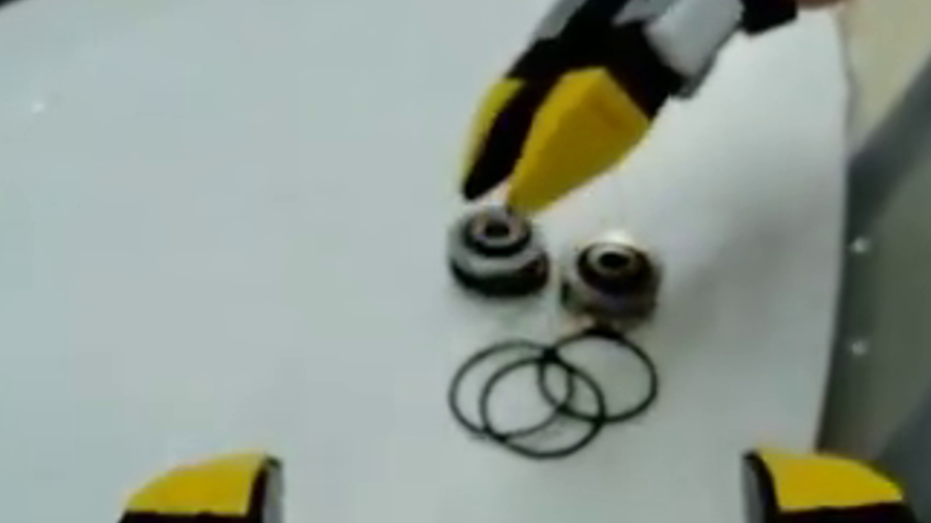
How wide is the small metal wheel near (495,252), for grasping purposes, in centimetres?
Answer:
It's about 3.9 centimetres across.
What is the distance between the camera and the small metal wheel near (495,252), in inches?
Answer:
About 9.8 inches.
